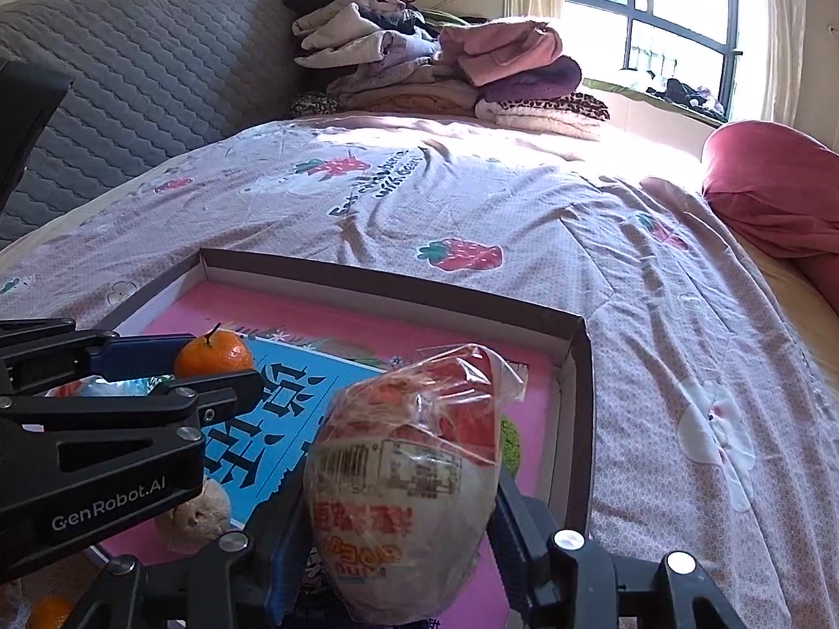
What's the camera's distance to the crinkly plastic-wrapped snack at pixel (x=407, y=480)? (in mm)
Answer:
80
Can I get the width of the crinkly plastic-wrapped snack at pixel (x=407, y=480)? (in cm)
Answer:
4.6
